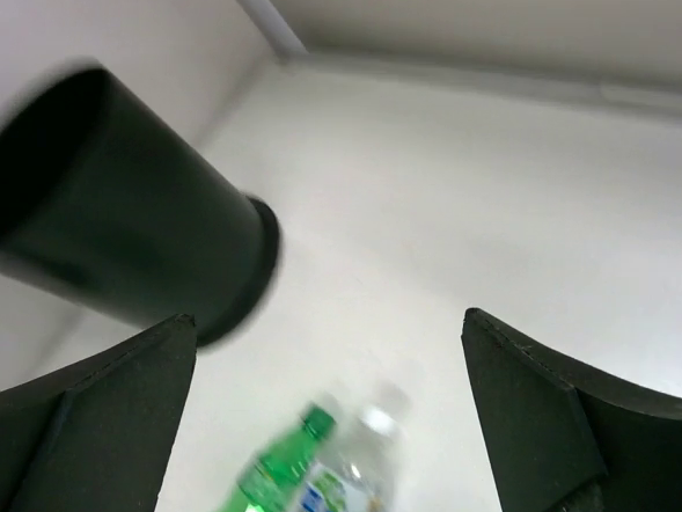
Q: How much distance separates the camera from the spot at (273, 108)? In centimetres, please.
A: 71
Q: How much distance separates the camera from the spot at (504, 333)? In centimetres, please.
A: 12
Q: How much distance separates the camera from the spot at (225, 456)? In centimetres, please.
A: 48
Q: How much distance separates the camera from the spot at (50, 226)? In centimetres, please.
A: 36
Q: How much distance separates the camera from the spot at (316, 196)? In centimetres, please.
A: 59
Q: How much distance separates the camera from the spot at (407, 246)? In centimetres, please.
A: 49
